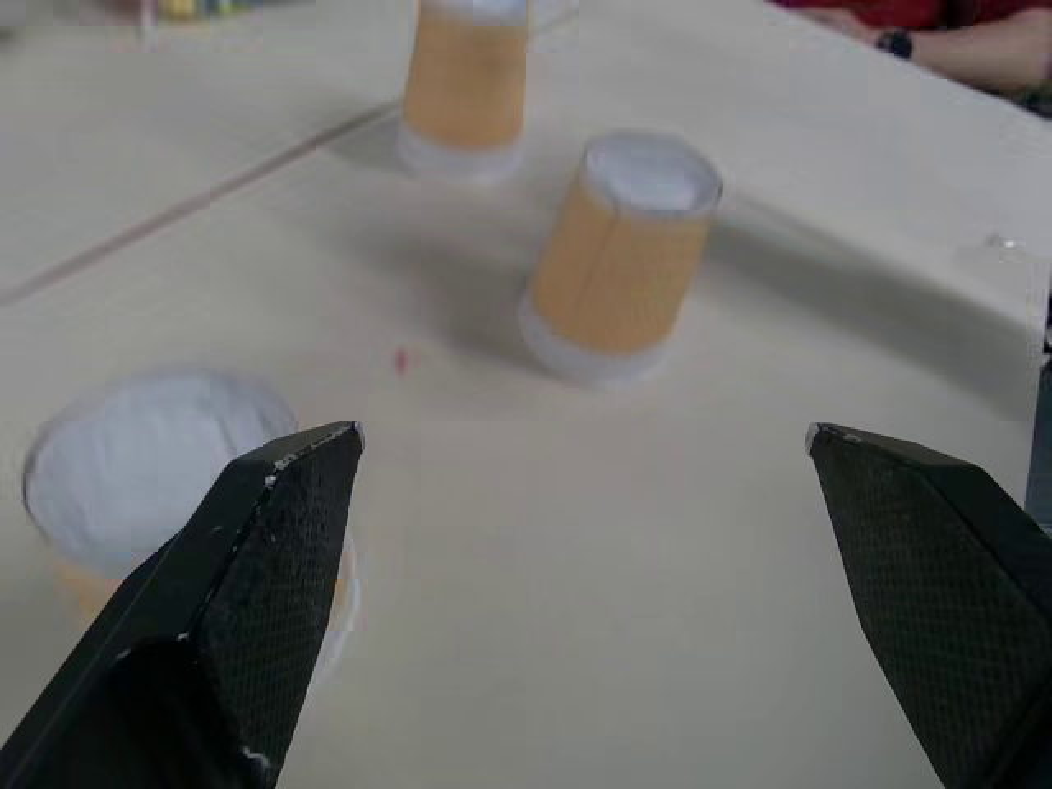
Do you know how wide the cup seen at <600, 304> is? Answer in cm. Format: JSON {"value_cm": 5.7}
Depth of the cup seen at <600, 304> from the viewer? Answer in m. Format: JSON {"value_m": 0.256}
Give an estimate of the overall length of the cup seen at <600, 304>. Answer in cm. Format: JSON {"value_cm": 10.6}
